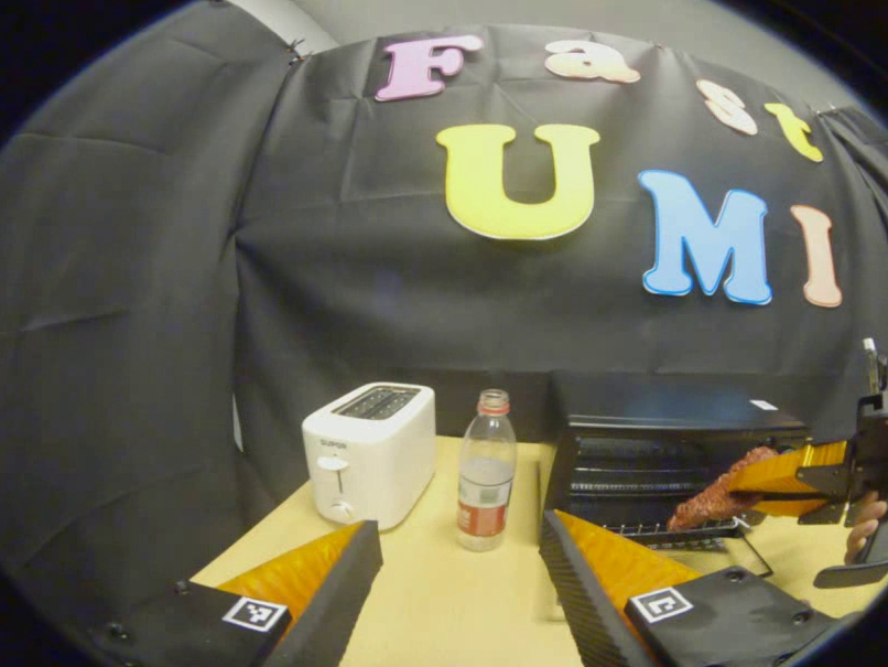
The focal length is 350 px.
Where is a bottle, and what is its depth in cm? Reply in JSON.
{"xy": [486, 471], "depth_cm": 36.8}
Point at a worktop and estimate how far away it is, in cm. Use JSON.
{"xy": [447, 623], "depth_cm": 27.0}
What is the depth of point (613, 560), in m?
0.093
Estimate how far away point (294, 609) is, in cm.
6.9
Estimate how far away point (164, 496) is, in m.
0.494
